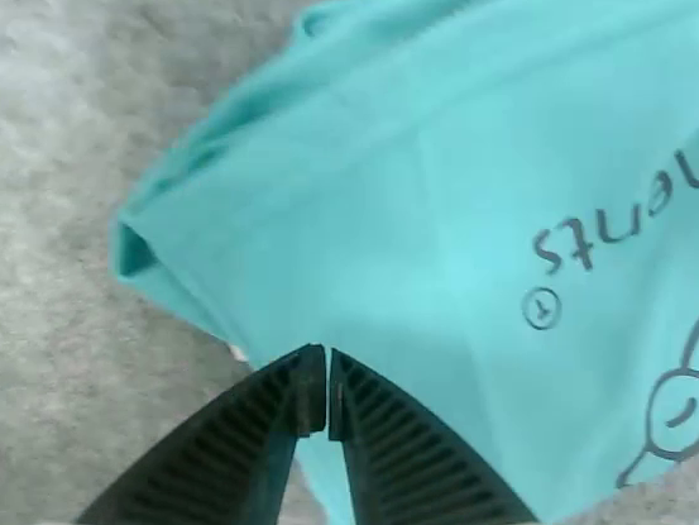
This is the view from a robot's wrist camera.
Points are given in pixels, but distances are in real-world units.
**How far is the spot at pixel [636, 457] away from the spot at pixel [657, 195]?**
The straight-line distance between the spot at pixel [636, 457] and the spot at pixel [657, 195] is 8.3 cm.

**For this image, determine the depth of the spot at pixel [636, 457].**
The depth of the spot at pixel [636, 457] is 17.9 cm.

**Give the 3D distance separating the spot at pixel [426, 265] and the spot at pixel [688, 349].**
The straight-line distance between the spot at pixel [426, 265] and the spot at pixel [688, 349] is 8.7 cm.

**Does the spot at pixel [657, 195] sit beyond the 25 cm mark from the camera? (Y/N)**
N

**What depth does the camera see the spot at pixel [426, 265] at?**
Relative to the camera, the spot at pixel [426, 265] sits at a depth of 15.4 cm.

